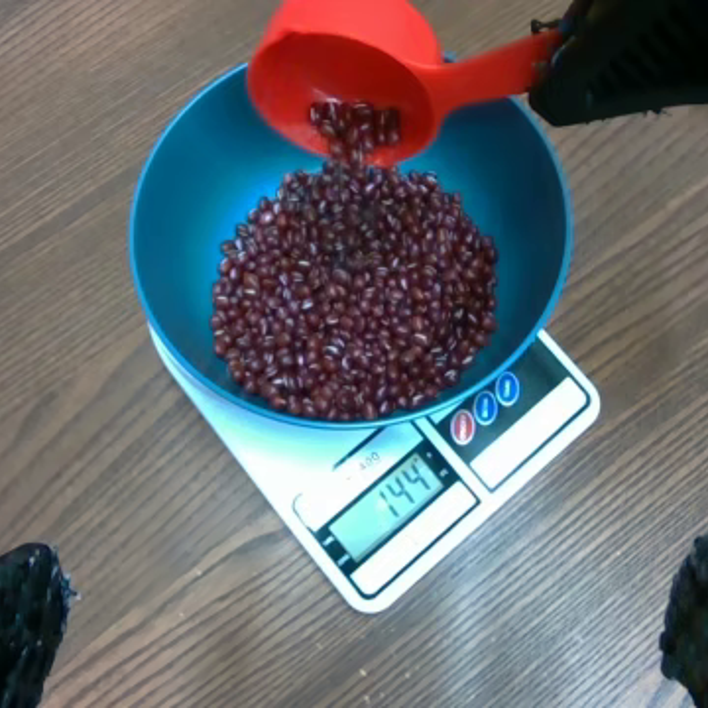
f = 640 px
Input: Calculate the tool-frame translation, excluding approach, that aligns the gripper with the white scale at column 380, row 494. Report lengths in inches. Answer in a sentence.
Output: To line the gripper up with the white scale at column 380, row 494 in its own frame, it should move 0.1 inches to the right and 4.4 inches down.
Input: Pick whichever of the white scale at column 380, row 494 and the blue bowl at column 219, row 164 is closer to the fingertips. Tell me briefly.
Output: closer: the white scale
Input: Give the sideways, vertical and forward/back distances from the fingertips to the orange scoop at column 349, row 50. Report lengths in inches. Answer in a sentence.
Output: Move 0.3 inches to the left, 2.8 inches up and 5.4 inches forward.
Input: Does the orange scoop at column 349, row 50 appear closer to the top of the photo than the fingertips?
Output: Yes.
